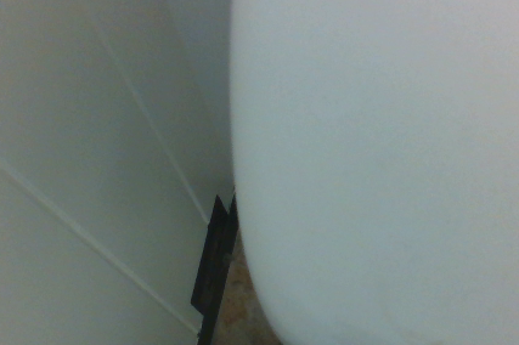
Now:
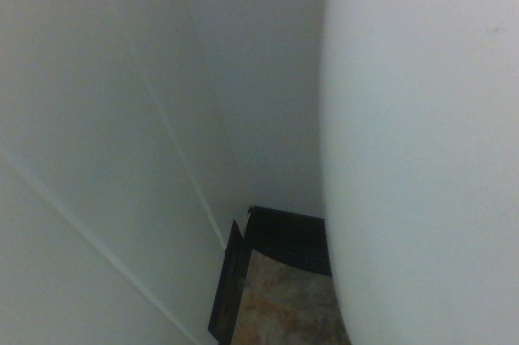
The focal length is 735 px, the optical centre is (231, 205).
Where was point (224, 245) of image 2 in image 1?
[206, 221]
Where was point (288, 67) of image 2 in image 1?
hidden
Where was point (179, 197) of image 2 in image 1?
[154, 172]
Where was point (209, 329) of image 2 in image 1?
[192, 303]
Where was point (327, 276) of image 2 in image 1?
hidden
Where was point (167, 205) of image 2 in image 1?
[140, 180]
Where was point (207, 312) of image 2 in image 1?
[189, 286]
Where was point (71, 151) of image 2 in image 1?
[30, 124]
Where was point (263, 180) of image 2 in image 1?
hidden
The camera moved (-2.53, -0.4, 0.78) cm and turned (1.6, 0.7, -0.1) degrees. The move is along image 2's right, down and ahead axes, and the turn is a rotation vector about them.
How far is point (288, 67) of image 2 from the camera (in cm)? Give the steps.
In image 1: hidden, so can't triangulate
Depth ≈ 49.7 cm
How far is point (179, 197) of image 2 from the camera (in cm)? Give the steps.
In image 1: (154, 172)
Lens distortion: small
With the camera's turn undone = (154, 172) rotated by (-1.6, -0.7, 0.1) degrees = (145, 192)
Shift in x = 145 - 179 = -34 px
Pixels from centre = 145 - 231 = -86 px
Depth = (focal length × move right - pixels from centre × move ahead) / shift = (735 × (-2.53) - (-86) × 0.78) / (-34) = (-1859.55 - (-67.08)) / (-34) = -1792.47 / (-34) = 52.7 cm
